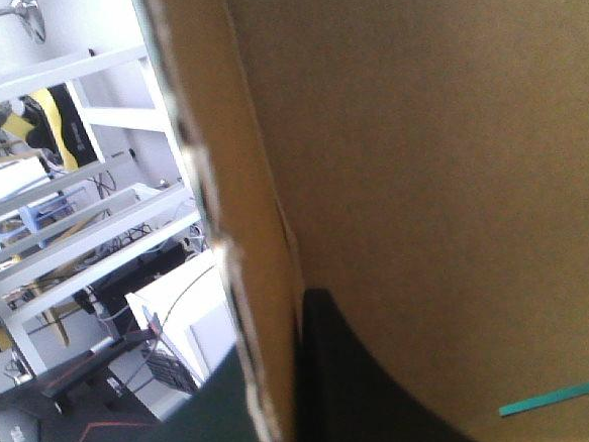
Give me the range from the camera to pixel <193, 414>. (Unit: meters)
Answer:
Estimated at 0.071 m.
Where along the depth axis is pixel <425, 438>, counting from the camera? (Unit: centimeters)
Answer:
Maybe 6.4 cm.
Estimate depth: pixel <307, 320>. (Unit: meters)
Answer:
Pixel <307, 320> sits about 0.102 m away.
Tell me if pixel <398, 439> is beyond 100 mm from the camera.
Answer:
No.
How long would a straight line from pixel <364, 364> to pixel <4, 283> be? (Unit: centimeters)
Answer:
197.9 cm
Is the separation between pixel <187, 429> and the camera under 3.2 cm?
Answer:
No.
